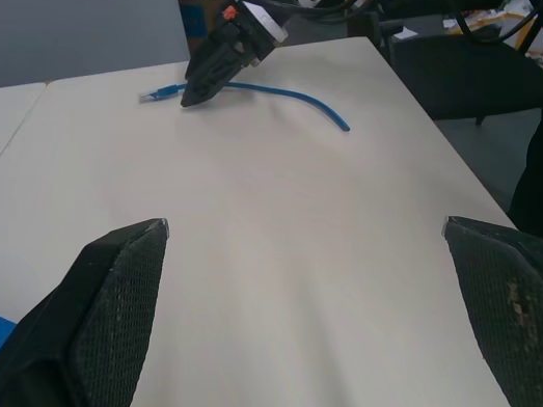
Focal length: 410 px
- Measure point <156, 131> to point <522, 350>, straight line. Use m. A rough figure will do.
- Looks like 0.37 m.
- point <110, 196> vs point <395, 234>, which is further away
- Point <110, 196> is farther.
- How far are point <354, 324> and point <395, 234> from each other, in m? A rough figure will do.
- ~0.07 m
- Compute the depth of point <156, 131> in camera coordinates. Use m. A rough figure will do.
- The camera is 0.40 m from point <156, 131>.
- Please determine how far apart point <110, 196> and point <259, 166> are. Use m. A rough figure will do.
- About 0.12 m apart.
